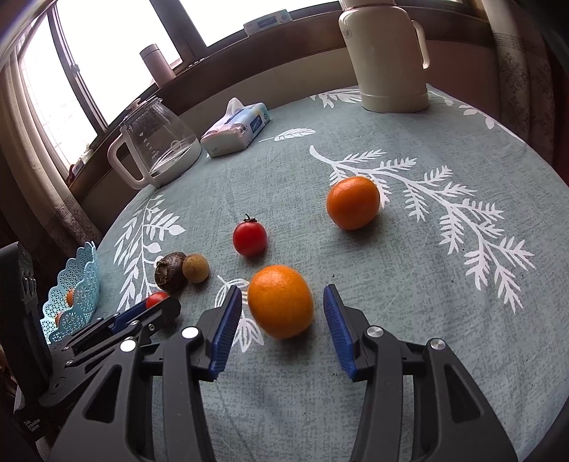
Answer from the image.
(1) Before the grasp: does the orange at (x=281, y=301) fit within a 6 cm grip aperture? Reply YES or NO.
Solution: YES
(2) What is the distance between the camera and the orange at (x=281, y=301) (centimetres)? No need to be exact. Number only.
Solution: 11
